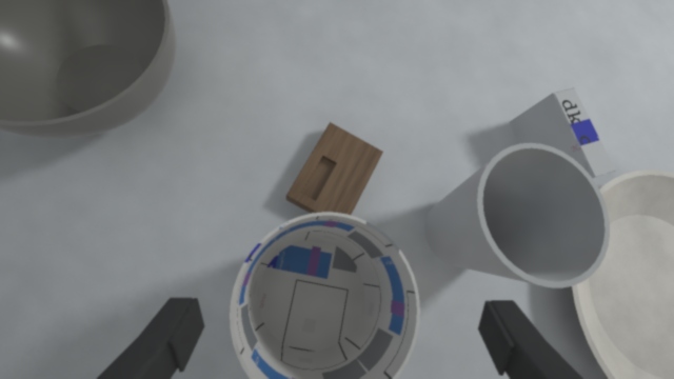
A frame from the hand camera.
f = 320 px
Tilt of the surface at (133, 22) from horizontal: 45°
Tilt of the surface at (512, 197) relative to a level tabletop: 82°
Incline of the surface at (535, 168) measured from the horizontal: 82°
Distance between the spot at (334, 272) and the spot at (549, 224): 14.1 cm
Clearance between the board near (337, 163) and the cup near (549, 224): 5.2 cm
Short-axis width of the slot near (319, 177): 1.2 cm
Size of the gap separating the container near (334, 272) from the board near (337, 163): 1.0 cm
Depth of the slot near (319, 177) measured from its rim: 0.5 cm
